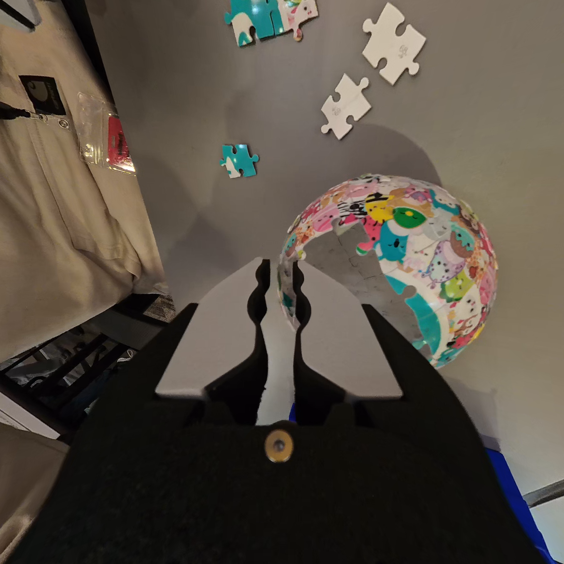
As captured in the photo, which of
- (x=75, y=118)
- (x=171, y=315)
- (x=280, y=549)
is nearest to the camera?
(x=280, y=549)

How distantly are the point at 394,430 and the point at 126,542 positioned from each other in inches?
2.14

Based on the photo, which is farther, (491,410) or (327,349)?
(491,410)

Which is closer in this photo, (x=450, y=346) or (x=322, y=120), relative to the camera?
(x=450, y=346)

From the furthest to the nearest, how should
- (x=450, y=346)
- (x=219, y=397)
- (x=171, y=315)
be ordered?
(x=171, y=315) → (x=450, y=346) → (x=219, y=397)

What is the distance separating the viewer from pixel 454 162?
0.552ft

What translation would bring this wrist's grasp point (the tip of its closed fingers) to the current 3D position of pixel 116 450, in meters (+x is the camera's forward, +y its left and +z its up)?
(-0.092, 0.035, -0.047)

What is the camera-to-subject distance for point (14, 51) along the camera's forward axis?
249 mm

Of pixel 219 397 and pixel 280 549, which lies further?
pixel 219 397

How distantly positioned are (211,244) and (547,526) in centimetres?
66.9

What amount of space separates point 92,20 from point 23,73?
0.466ft

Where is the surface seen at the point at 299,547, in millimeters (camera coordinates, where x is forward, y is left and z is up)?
(37, -3, -42)

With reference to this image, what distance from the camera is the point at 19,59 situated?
25.2 centimetres

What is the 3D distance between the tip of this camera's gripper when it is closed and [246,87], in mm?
151

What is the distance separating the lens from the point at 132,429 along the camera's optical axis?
5.5cm

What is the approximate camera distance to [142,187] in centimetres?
27.4

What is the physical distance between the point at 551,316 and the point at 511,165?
139 mm

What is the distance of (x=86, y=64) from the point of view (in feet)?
0.839

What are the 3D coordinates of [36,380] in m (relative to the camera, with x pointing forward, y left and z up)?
(1.893, 1.965, -0.788)

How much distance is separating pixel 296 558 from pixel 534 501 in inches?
22.19

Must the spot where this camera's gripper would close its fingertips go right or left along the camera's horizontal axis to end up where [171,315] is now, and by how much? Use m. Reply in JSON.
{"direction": "left", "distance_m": 0.720}

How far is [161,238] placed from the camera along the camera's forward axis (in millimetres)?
310

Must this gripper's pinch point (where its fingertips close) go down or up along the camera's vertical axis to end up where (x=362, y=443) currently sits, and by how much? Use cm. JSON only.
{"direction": "down", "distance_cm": 4.4}

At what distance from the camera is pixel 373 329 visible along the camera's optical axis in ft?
0.271

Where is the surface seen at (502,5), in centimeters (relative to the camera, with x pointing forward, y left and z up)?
(12.6, -11.7, 14.7)

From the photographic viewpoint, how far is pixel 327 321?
8.6 centimetres
